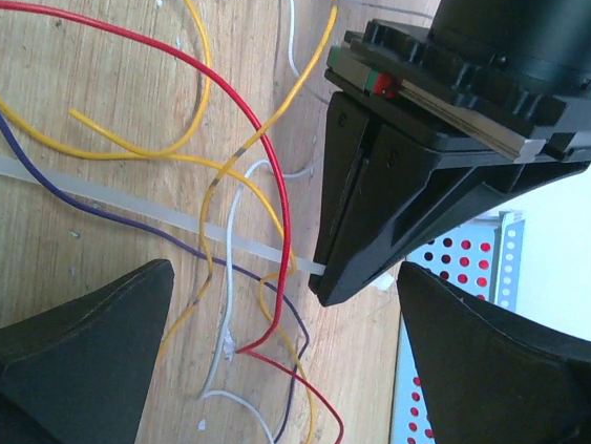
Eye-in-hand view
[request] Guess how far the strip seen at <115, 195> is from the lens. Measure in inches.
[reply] 5.4
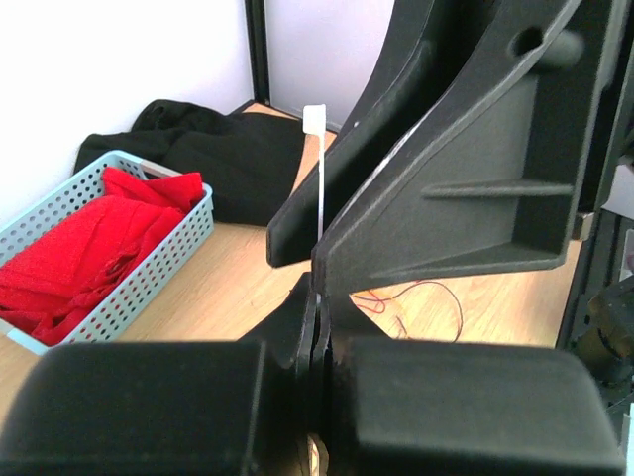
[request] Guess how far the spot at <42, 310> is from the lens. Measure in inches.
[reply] 19.2
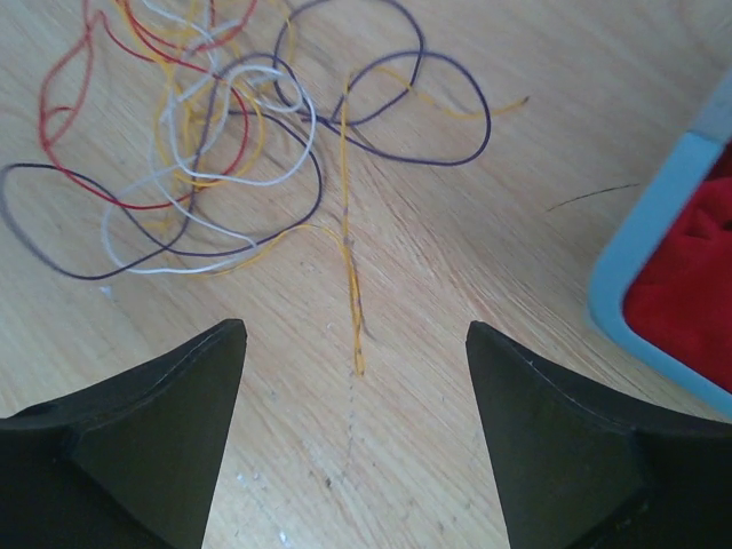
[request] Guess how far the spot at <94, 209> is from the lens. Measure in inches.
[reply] 11.4
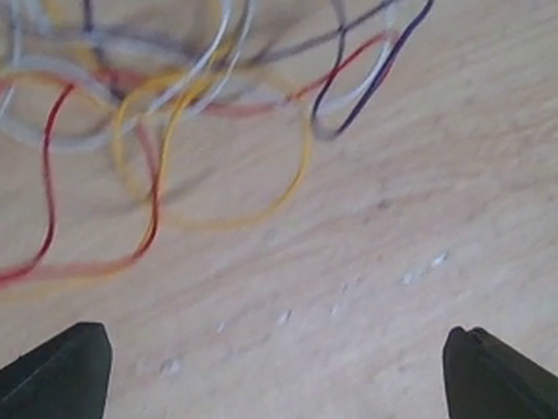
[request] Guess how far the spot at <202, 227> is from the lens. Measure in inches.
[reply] 11.7
